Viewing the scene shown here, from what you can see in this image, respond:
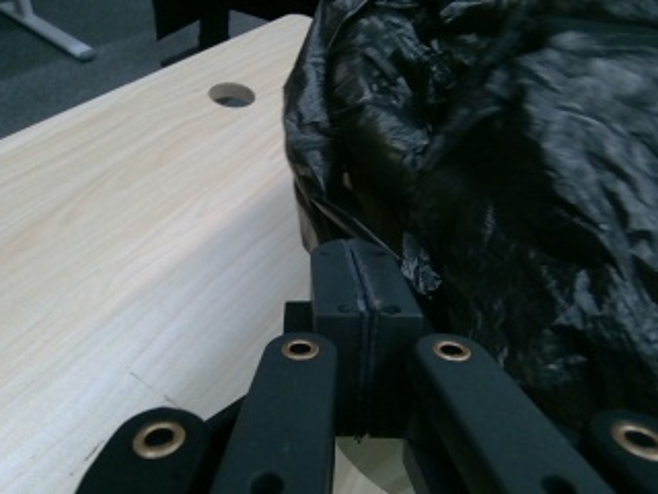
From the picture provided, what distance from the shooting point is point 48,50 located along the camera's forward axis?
5.368 feet

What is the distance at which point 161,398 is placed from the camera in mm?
255

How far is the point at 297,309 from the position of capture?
97 mm

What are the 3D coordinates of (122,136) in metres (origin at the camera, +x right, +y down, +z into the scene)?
(-0.189, -0.100, 0.398)

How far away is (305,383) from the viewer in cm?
6.3

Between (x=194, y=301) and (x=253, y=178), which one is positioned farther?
(x=253, y=178)

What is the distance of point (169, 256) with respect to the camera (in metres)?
0.323

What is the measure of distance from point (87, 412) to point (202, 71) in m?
0.391

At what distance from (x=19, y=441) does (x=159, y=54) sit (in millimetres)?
1849

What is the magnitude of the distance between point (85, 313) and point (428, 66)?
0.249 metres

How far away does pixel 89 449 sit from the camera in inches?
9.02

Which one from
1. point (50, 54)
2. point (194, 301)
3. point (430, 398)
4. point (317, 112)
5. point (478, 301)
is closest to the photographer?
point (430, 398)

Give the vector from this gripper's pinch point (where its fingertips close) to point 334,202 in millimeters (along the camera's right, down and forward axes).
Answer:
(-3, -24, 48)

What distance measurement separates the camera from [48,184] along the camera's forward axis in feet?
1.126

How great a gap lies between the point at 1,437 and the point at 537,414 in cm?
27.0

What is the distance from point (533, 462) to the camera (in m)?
0.051

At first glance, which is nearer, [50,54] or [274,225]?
[274,225]

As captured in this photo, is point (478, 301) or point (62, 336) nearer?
point (478, 301)

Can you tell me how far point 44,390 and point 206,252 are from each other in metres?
0.136

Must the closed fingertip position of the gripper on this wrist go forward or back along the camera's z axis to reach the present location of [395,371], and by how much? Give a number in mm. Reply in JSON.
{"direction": "back", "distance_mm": 31}

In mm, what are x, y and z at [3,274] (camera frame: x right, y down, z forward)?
(-217, 18, 284)

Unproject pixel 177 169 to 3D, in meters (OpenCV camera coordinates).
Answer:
(-0.133, -0.067, 0.385)

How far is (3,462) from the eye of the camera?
21.7 cm

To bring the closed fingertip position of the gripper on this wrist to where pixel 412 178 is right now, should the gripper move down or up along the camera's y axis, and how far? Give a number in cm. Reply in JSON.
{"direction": "up", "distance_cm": 2.9}

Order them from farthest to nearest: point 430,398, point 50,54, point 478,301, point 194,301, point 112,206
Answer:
point 50,54, point 112,206, point 194,301, point 478,301, point 430,398

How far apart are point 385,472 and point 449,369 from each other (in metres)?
0.210

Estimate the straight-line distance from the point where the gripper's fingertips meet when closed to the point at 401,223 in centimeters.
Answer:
3.6
